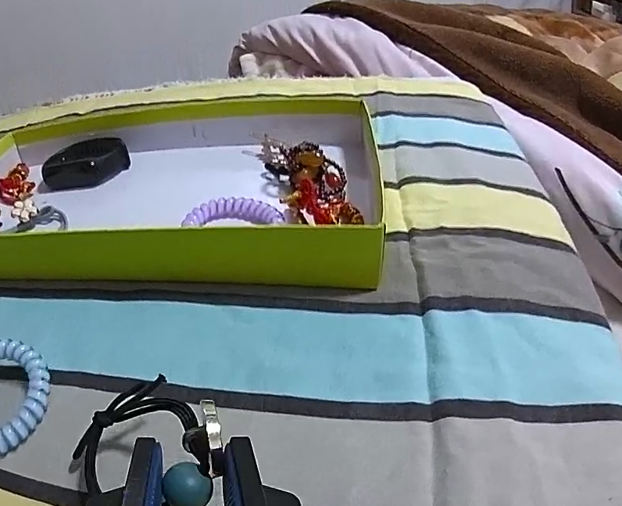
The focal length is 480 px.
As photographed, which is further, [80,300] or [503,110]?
[503,110]

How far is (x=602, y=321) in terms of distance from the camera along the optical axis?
0.20 m

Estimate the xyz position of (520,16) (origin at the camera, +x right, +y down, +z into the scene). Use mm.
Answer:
(414, -446, 766)

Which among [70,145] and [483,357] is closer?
[483,357]

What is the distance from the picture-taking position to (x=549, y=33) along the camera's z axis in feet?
2.45

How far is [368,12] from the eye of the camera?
25.78 inches

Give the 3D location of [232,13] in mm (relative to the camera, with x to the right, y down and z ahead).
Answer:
(-188, -715, 1293)

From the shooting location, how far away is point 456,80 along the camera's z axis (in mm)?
440

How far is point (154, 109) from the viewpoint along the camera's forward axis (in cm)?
32.6

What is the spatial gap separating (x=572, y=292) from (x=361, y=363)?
0.12m

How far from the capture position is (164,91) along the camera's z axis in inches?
17.55

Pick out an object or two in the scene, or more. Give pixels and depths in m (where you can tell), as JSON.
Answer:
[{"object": "striped cotton bedspread", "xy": [426, 356], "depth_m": 0.187}, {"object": "thin black cord bracelet", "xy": [113, 434]}, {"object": "smooth teal bead", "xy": [189, 486], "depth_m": 0.105}]

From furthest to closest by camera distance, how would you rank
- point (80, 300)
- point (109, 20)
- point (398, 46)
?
point (109, 20) > point (398, 46) > point (80, 300)

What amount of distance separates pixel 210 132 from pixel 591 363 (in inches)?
10.93

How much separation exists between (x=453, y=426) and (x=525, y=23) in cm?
83.0

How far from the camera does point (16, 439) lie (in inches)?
5.87

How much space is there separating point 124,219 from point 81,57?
1156 mm

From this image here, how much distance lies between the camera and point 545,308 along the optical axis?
204 millimetres
